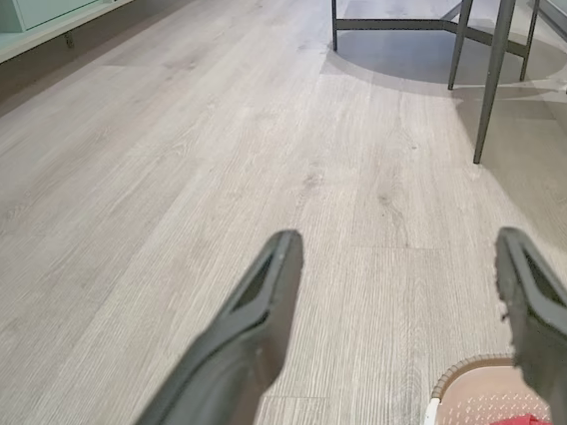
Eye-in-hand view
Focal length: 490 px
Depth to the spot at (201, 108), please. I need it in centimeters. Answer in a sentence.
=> The depth at the spot at (201, 108) is 141.9 centimeters.
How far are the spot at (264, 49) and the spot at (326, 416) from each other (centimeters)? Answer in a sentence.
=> A straight line from the spot at (264, 49) to the spot at (326, 416) would be 144.6 centimeters long.
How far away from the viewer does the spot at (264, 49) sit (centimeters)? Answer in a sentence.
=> Measured from the camera, the spot at (264, 49) is 179.3 centimeters away.
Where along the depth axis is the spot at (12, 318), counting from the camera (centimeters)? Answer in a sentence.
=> Looking through the camera, the spot at (12, 318) is about 84.8 centimeters away.
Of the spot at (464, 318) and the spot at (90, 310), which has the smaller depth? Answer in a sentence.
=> Looking at the spot at (464, 318) and the spot at (90, 310), the camera sits closer to the spot at (464, 318).
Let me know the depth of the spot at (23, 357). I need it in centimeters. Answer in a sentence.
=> The depth of the spot at (23, 357) is 78.1 centimeters.
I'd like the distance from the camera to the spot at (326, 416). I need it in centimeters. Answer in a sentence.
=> The camera is separated from the spot at (326, 416) by 62.5 centimeters.
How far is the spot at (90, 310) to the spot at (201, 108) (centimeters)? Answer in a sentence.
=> The distance of the spot at (90, 310) from the spot at (201, 108) is about 72.8 centimeters.
